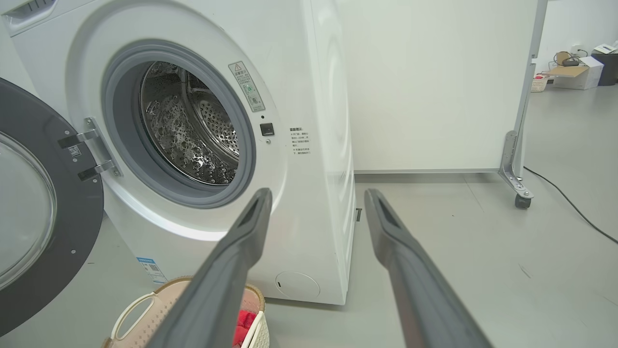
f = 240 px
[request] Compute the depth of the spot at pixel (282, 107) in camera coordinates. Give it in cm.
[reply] Roughly 34.3 cm
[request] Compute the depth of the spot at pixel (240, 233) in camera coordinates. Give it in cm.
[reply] Roughly 7.8 cm
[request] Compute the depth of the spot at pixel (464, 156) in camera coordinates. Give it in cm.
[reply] Roughly 89.6 cm
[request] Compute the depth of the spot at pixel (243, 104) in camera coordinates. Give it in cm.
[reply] Roughly 37.0 cm
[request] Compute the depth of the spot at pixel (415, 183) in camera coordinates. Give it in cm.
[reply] Roughly 101.3 cm
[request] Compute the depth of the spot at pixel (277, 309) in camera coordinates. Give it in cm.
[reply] Roughly 58.3 cm
